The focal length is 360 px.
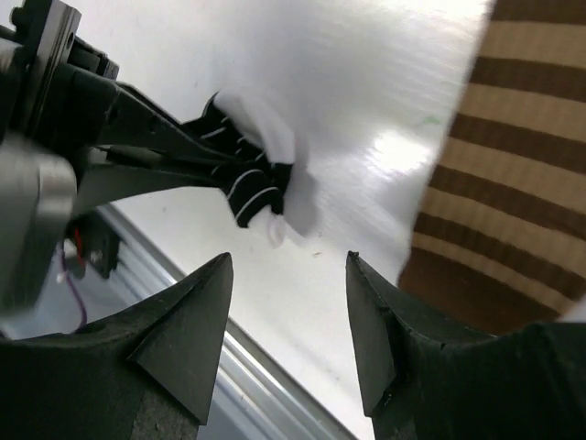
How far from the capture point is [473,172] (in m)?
0.162

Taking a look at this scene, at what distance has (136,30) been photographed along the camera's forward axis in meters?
0.285

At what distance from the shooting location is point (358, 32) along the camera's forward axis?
183 millimetres

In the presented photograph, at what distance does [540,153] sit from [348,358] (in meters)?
0.169

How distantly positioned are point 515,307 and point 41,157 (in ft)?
0.606

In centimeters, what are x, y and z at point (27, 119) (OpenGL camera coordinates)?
(-8.5, 3.1, -11.0)

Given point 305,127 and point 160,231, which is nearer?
point 305,127

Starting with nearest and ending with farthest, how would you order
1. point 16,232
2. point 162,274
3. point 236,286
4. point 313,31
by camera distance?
point 16,232
point 313,31
point 236,286
point 162,274

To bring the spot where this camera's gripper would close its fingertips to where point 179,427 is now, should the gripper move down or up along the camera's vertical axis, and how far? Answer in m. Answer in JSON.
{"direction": "down", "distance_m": 0.032}

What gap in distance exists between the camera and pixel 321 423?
274 millimetres

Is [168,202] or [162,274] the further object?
[162,274]

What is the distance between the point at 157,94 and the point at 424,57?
0.214 meters

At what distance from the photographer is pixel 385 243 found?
205 mm

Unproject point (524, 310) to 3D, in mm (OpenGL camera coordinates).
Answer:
(101, -42, -161)

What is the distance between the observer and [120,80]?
0.314 metres

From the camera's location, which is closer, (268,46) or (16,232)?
(16,232)

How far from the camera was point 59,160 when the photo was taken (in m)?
0.082

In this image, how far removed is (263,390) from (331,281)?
136 millimetres

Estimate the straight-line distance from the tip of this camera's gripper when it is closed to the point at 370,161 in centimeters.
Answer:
8.2

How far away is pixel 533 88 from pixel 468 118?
2.6 centimetres

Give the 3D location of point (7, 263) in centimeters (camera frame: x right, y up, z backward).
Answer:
(-6.3, -1.0, -7.7)

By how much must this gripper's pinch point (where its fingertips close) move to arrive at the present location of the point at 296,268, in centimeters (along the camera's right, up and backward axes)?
(0.2, -1.6, -10.1)

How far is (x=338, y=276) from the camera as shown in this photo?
23.1 centimetres

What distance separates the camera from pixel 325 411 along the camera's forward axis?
269 millimetres

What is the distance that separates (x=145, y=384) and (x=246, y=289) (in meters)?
0.220

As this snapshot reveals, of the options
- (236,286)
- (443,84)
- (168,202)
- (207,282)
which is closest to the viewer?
(207,282)

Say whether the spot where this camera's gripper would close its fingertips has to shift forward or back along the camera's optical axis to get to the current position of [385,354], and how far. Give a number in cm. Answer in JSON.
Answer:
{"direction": "back", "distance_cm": 7.3}
